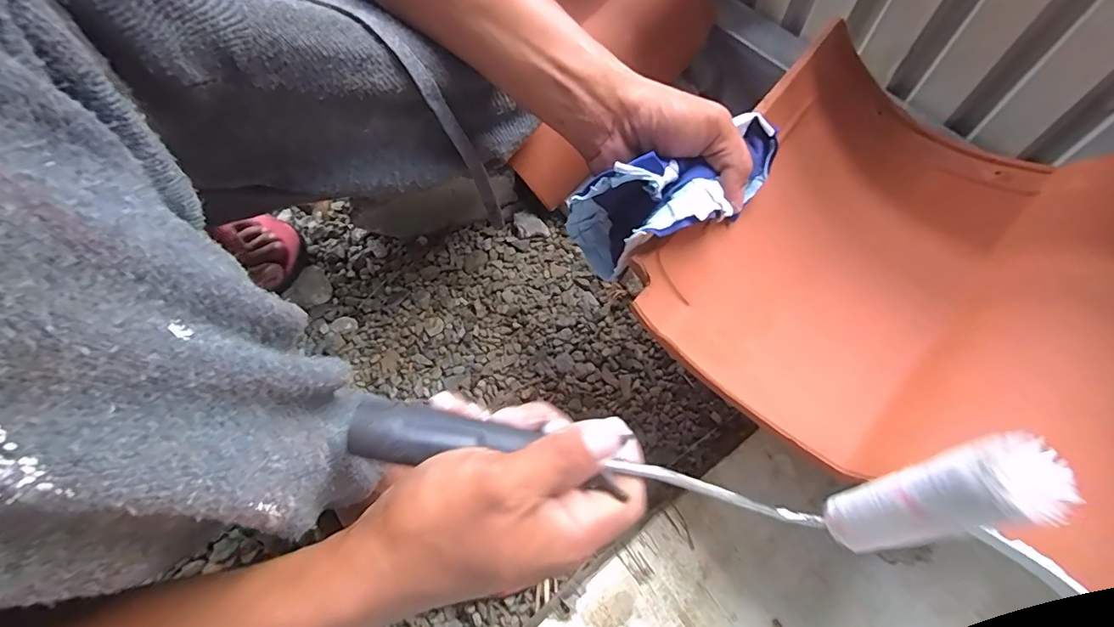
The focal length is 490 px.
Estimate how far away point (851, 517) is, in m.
0.211
